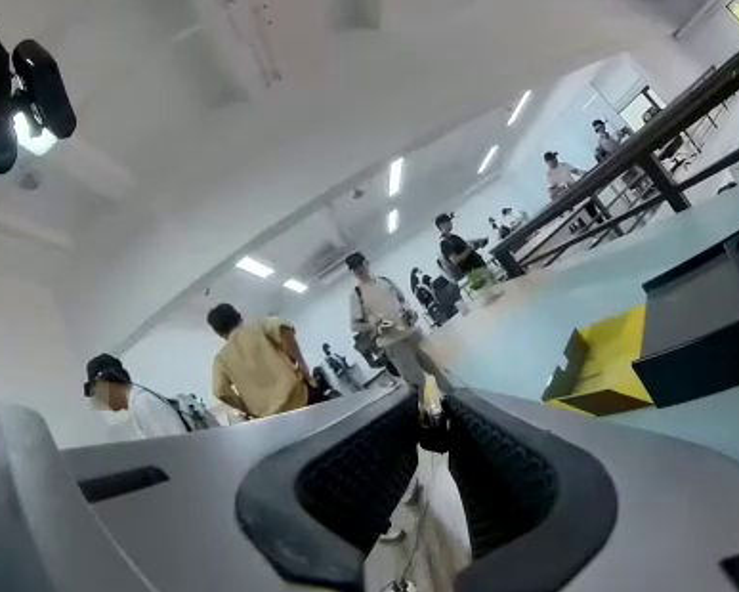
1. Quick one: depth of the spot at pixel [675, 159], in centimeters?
231.9
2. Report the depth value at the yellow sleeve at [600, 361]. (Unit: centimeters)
39.9
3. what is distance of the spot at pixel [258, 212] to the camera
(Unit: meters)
2.176
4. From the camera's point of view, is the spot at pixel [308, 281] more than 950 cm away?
No
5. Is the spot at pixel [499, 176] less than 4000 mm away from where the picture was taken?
No
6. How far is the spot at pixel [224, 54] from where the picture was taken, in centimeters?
178.8
